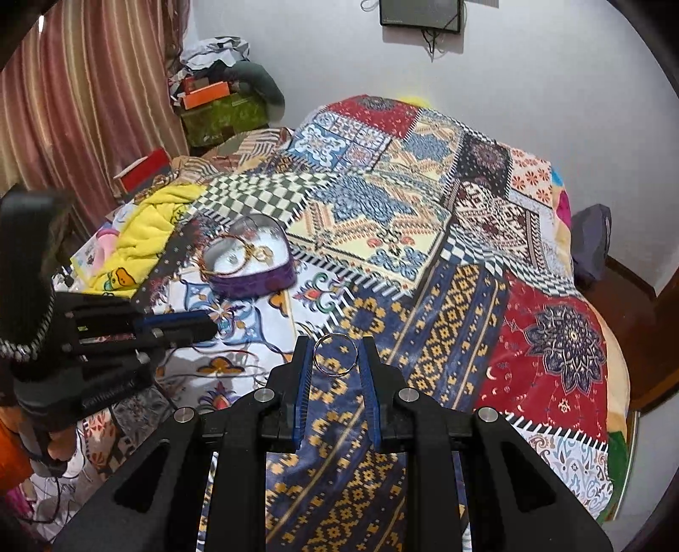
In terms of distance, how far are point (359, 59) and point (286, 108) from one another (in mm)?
644

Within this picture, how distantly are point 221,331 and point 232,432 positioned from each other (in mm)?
191

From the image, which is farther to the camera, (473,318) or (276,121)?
(276,121)

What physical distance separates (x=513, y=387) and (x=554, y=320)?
3.98 inches

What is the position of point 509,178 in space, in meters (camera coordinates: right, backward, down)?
(0.430, -0.488, -0.247)

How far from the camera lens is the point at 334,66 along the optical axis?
113.3cm

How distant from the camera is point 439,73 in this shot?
36.14 inches

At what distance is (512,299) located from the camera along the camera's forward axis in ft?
0.731

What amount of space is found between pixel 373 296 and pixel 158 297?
0.255 metres

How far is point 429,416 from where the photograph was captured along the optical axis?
0.066 meters

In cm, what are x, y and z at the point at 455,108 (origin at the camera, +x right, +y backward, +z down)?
(64.0, -102.6, -88.8)

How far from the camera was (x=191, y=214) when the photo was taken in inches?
15.91

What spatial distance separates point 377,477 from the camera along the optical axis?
154 millimetres

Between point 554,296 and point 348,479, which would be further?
point 554,296

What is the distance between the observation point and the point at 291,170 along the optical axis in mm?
538

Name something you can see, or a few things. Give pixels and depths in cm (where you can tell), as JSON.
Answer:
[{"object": "tin", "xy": [254, 282], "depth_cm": 24.8}, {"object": "yellow blanket", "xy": [140, 237], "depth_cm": 44.5}, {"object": "striped curtain", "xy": [85, 106]}, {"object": "silver ring", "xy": [335, 354]}]

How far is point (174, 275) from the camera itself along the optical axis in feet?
0.939

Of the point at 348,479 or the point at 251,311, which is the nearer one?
the point at 348,479
